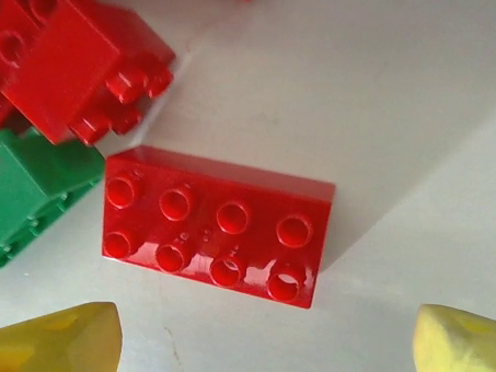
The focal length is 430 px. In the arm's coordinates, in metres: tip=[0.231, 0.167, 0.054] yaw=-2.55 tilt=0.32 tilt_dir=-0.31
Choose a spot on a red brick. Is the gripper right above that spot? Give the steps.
Red brick: pixel (216, 225)
Spot straight below the gripper: (282, 283)
Offset right in the picture ≈ -0.018 m
Offset up in the picture ≈ 0.014 m
Picture right, in the arm's axes = (cos(yaw), sin(yaw)) = (cos(-2.55), sin(-2.55)) = (-0.830, -0.558)
Picture up, in the arm's axes = (-sin(yaw), cos(yaw)) = (0.558, -0.830)
Move = offset right · picture right + offset up · picture up = -0.018 · (-0.830, -0.558) + 0.014 · (0.558, -0.830) = (0.023, -0.002) m
Target = tip + move = (0.231, 0.167) + (0.023, -0.002) = (0.254, 0.165) m
Length of the move = √(0.023² + (-0.002)²) = 0.023 m
Lined up (within 0.02 m)? 0.023 ≥ 0.02, so no
